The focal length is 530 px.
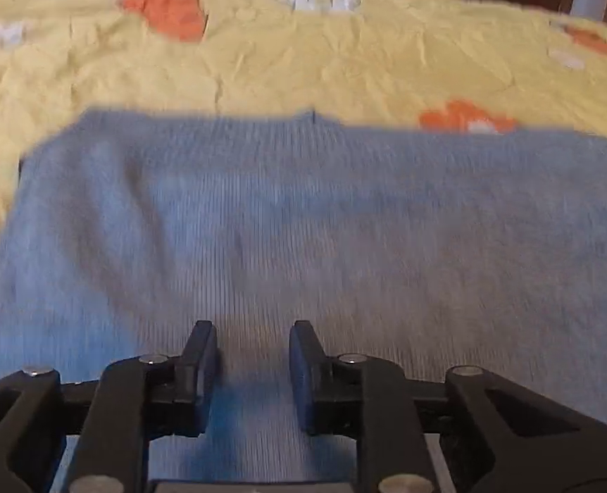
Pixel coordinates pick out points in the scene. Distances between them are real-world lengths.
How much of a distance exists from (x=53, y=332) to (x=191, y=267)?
0.184 feet

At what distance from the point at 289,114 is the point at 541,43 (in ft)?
1.345

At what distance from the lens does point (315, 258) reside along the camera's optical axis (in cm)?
20.1

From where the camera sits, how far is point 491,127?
0.363m

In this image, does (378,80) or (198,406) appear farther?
(378,80)

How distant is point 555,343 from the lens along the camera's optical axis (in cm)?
18.5

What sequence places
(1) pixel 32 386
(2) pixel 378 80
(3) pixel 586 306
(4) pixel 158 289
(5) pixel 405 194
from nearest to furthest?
(1) pixel 32 386, (4) pixel 158 289, (3) pixel 586 306, (5) pixel 405 194, (2) pixel 378 80

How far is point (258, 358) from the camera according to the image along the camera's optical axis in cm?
16.3

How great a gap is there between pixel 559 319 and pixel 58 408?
0.595 ft

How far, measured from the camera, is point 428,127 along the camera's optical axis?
35.1 centimetres

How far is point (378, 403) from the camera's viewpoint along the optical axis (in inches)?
3.47

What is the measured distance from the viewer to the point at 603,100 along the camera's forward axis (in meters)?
0.448

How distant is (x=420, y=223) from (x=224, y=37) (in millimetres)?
294

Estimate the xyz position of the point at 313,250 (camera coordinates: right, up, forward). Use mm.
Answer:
(4, -1, 204)

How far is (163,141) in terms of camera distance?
0.262m

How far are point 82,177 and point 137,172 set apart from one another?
2.6 cm

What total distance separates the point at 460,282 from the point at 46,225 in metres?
0.163

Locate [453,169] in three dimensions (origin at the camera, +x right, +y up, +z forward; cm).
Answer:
(8.0, 4.0, 27.0)

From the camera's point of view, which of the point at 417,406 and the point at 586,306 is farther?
the point at 586,306

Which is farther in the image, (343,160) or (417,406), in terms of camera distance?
(343,160)

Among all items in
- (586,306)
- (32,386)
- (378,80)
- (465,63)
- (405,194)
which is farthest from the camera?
(465,63)

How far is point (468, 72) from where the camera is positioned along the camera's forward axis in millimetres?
443

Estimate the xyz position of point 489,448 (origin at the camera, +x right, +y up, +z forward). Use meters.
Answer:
(0.028, -0.030, 0.070)
